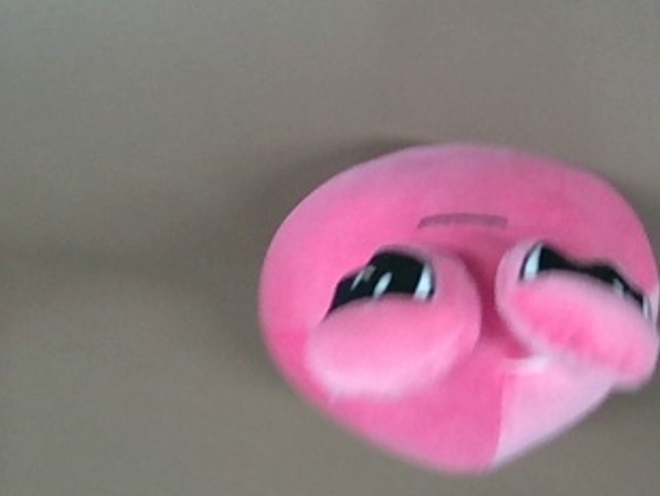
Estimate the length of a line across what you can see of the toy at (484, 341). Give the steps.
True size ≈ 14.0 cm
Edges: (384, 157), (540, 443)
Apparent size = √((540 − 384)² + (443 − 157)²) = 326 px
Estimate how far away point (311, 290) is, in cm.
32.2
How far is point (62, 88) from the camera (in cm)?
43.3
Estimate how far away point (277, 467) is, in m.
0.49
